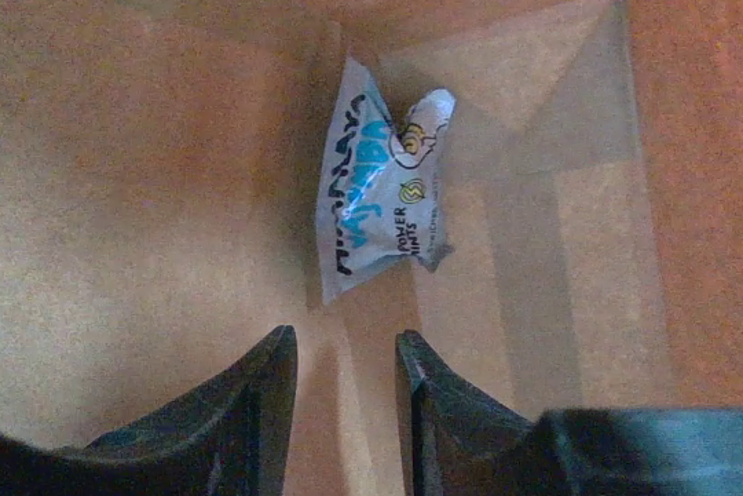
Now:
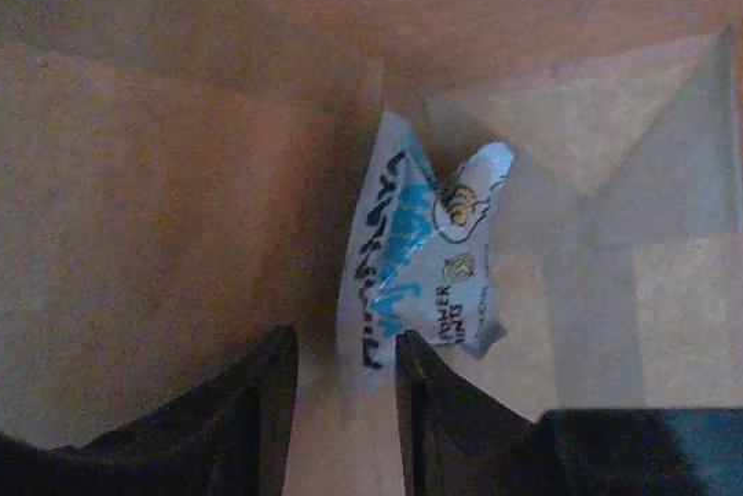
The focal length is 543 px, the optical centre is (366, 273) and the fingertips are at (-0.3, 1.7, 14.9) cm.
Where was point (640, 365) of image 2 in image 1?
[565, 272]
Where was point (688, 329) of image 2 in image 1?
[600, 239]
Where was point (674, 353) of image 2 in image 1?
[591, 259]
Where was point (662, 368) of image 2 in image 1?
[582, 273]
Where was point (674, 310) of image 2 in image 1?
[589, 223]
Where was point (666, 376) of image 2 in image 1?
[585, 280]
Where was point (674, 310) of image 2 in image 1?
[589, 223]
